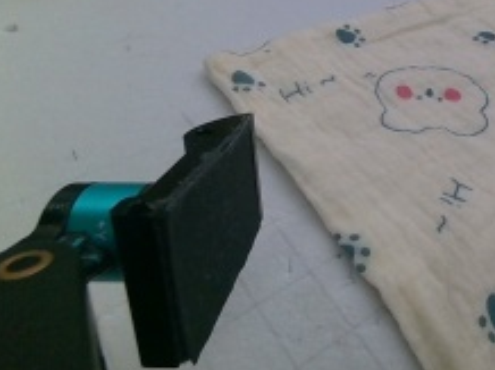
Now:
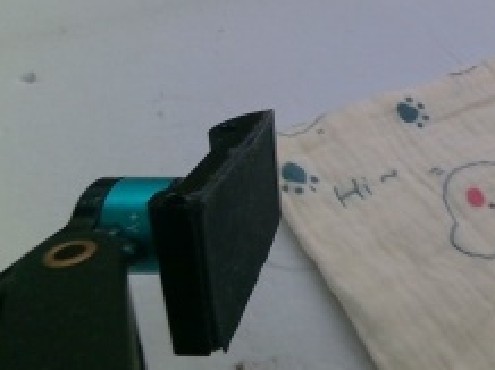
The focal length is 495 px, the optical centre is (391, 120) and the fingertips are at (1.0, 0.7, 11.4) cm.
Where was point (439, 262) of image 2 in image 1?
[370, 136]
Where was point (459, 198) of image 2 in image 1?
[389, 93]
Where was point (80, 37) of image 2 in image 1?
out of view
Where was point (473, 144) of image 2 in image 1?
[404, 55]
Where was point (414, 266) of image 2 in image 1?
[348, 139]
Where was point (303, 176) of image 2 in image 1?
[251, 81]
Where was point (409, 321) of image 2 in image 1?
[342, 173]
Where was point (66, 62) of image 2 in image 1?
[44, 16]
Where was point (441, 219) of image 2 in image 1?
[373, 107]
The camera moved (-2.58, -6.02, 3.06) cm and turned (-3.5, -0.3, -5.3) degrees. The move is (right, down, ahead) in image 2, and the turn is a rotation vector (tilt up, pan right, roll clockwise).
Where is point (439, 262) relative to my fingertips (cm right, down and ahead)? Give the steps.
In image 1: (370, 136)
Lens distortion: small
Without the rotation = (370, 136) rotated by (3.5, 0.3, 5.3) degrees = (373, 104)
Parallax in y = 104 - 262 = -158 px
Pixels from centre = 104 - 120 = -16 px
Depth = (focal length * move down - pixels from centre * move ahead) / parallax = (495 * (-6.02) - (-16) * 3.06) / (-158) = (-2979.9 - (-48.96)) / (-158) = -2930.94 / (-158) = 18.6 cm
Right of the camera = (x - centre x) * depth / focal length = (439 - 391) * 18.6 / 495 = 1.8 cm
Down from the camera = (y - centre y) * depth / focal length = (262 - 120) * 18.6 / 495 = 5.3 cm
Offset = (right, down, depth) - fingertips = (1.8, 5.3, 18.6) - (1.0, 0.7, 11.4) = (0.8, 4.6, 7.2) cm
Is that point where the fingertips would close? no
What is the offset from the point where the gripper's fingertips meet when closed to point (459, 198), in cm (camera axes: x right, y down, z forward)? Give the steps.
In image 1: (389, 93)
Lens distortion: small
Without the rotation = (389, 93) rotated by (3.5, 0.3, 5.3) degrees = (396, 63)
Parallax in y = 63 - 198 = -135 px
Pixels from centre = 63 - 120 = -57 px
Depth = (focal length * move down - pixels from centre * move ahead) / parallax = (495 * (-6.02) - (-57) * 3.06) / (-135) = (-2979.9 - (-174.42)) / (-135) = -2805.48 / (-135) = 20.8 cm
Right of the camera = (x - centre x) * depth / focal length = (459 - 391) * 20.8 / 495 = 2.9 cm
Down from the camera = (y - centre y) * depth / focal length = (198 - 120) * 20.8 / 495 = 3.3 cm
Offset = (right, down, depth) - fingertips = (2.9, 3.3, 20.8) - (1.0, 0.7, 11.4) = (1.9, 2.6, 9.4) cm
Is that point where the fingertips would close? no
